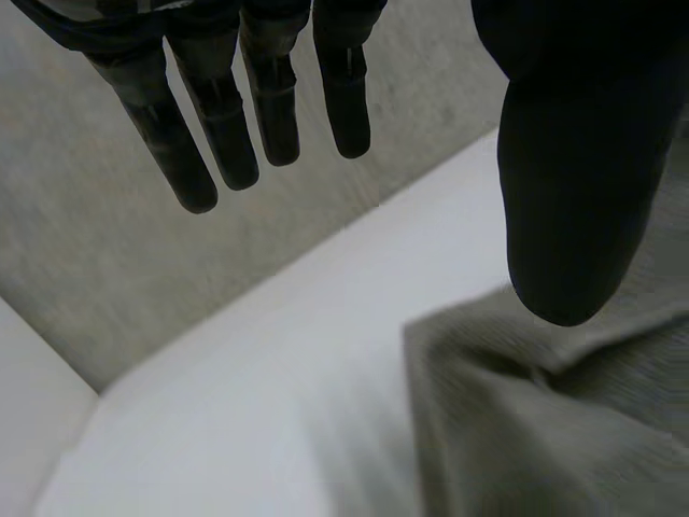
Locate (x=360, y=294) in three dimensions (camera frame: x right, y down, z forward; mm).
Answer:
(17, 37, 485)

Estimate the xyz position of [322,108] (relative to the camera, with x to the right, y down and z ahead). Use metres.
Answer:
(-0.039, -0.259, 0.709)

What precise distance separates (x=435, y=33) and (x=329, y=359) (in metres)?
0.617

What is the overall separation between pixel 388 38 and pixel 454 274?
49.4 cm

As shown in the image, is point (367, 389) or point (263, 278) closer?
point (367, 389)

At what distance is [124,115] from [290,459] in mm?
568

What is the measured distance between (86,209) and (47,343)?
0.227 metres

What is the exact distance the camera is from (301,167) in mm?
722

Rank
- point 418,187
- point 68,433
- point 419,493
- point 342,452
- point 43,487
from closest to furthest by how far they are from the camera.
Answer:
point 419,493 < point 342,452 < point 43,487 < point 68,433 < point 418,187

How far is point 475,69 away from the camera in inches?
30.19

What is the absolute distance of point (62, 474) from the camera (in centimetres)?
49.9

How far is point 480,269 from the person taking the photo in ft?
1.292

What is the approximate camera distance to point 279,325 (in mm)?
530

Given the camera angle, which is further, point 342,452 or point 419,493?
point 342,452

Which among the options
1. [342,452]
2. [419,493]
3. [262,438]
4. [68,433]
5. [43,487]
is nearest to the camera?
[419,493]

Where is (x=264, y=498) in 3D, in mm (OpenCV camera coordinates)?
(-57, 165, 293)

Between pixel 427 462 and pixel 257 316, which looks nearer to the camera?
pixel 427 462

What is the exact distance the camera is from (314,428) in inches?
12.90

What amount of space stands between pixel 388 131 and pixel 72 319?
61.4 cm

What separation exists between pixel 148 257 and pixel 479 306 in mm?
553

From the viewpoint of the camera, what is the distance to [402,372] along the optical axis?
13.01 inches

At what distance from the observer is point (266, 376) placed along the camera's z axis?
43.5 cm

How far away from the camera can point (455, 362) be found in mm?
310
